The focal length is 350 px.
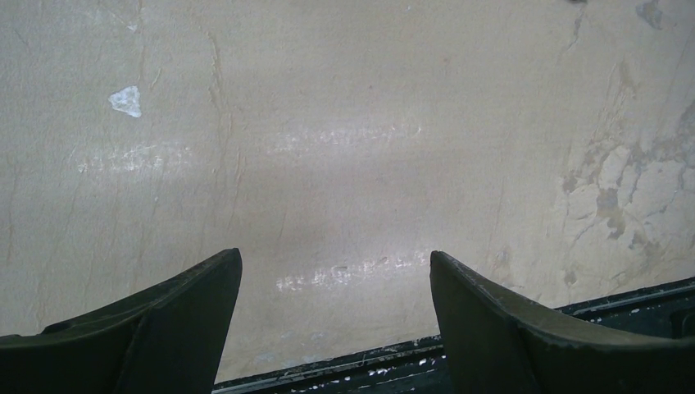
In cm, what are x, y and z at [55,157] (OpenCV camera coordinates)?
(-16.5, -2.3, 19.4)

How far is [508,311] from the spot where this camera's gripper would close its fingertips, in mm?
79

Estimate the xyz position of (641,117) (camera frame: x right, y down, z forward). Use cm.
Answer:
(25.9, -7.2, 31.3)

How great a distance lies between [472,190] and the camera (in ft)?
0.884

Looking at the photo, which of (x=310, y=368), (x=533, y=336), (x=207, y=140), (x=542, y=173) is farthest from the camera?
(x=542, y=173)

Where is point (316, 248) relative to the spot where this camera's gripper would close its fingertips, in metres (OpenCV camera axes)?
(-0.016, 0.009, 0.091)

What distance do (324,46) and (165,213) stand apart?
0.476 ft

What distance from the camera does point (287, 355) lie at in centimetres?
23.8

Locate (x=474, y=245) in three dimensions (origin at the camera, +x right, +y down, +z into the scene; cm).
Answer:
(9.5, 3.6, 27.3)

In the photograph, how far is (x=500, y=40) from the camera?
0.267 m

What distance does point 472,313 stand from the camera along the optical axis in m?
0.097

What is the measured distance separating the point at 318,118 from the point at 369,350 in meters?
0.168

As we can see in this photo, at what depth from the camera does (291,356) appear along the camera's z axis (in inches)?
9.43

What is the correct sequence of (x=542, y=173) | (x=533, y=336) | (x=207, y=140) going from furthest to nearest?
(x=542, y=173)
(x=207, y=140)
(x=533, y=336)

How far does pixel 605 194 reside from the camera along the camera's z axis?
30.7 cm

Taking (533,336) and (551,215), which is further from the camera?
(551,215)

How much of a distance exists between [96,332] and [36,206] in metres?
0.180

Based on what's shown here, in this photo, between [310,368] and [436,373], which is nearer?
[310,368]

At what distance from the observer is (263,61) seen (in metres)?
0.221

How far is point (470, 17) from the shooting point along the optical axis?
0.848 ft

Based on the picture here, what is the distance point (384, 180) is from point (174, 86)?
0.145m

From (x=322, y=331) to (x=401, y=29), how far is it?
8.49 inches

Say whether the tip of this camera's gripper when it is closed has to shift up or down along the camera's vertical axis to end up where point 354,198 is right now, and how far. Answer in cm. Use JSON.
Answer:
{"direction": "up", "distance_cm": 2.5}

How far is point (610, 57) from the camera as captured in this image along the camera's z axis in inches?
11.74

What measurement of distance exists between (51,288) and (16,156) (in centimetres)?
7.5

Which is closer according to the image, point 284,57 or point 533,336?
point 533,336

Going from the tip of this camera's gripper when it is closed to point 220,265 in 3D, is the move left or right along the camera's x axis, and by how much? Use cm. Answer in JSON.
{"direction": "left", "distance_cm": 3.8}
